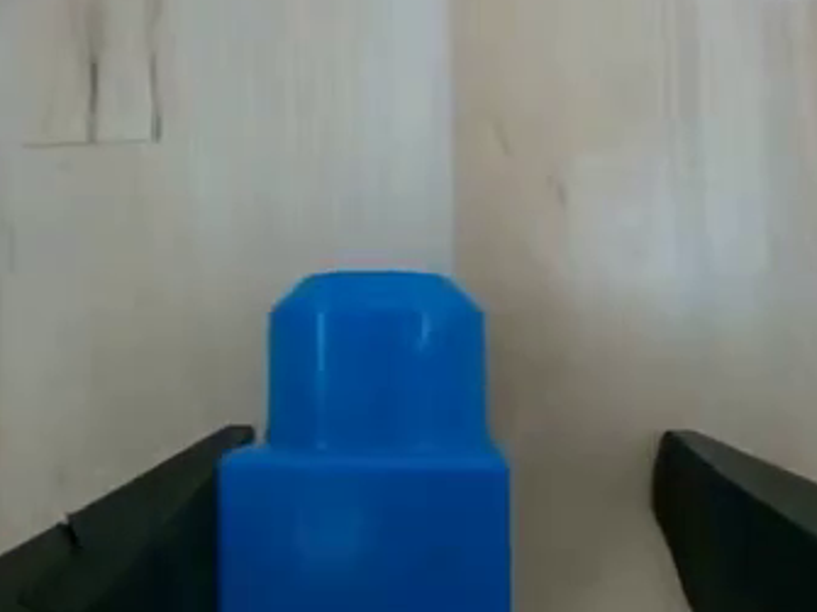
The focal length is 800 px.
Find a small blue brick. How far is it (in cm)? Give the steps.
Position in the image: (364, 503)
Edge pixels: (220, 516), (508, 516)
Apparent span = 508 - 220 = 288 px
Actual span ≈ 2.9 cm
Depth = focal length · actual span / apparent span = 800 · 2.9 / 288 = 8.1 cm
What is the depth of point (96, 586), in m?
0.062
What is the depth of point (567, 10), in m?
0.109
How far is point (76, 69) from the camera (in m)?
0.118
